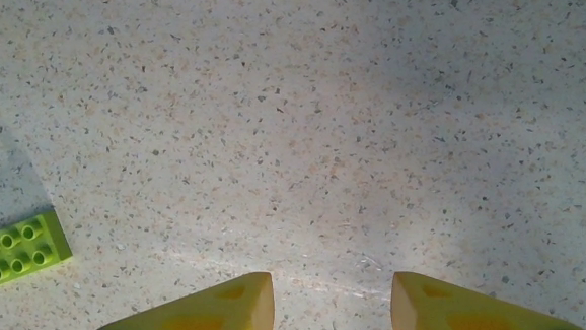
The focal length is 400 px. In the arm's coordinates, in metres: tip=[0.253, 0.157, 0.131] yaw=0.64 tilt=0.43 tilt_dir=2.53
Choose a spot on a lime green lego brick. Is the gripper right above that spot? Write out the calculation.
Lime green lego brick: at (34, 245)
Spot straight below the gripper: (362, 198)
Offset right in the picture ~ -0.194 m
Offset up in the picture ~ -0.030 m
Picture right, in the arm's axes = (cos(yaw), sin(yaw)) = (cos(0.64), sin(0.64)) = (0.802, 0.597)
Picture up, in the arm's axes = (-sin(yaw), cos(yaw)) = (-0.597, 0.802)
Move = offset right * picture right + offset up * picture up = -0.194 * (0.802, 0.597) + (-0.030) * (-0.597, 0.802) = (-0.138, -0.140) m
New position = tip + move = (0.253, 0.157) + (-0.138, -0.140) = (0.115, 0.017) m
Distance to move = sqrt((-0.138)**2 + (-0.140)**2) = 0.197 m
Lined up (within 0.02 m)? 0.197 >= 0.02, so no
